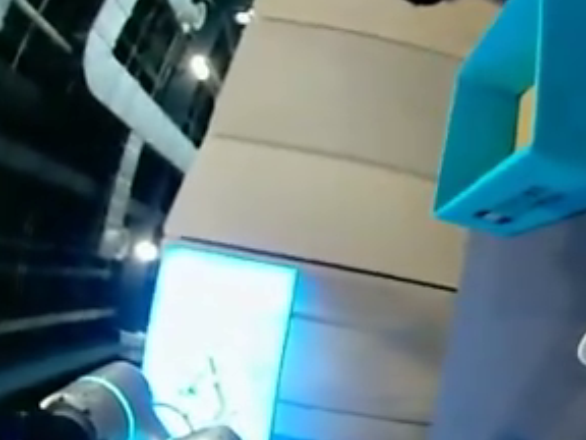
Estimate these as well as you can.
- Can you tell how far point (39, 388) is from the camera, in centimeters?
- 462.9 cm
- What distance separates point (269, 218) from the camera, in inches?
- 82.8 in
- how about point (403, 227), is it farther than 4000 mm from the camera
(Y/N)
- N
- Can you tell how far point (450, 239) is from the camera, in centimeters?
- 204.4 cm
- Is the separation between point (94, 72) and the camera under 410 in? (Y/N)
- Y
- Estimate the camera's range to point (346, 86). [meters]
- 2.363 m
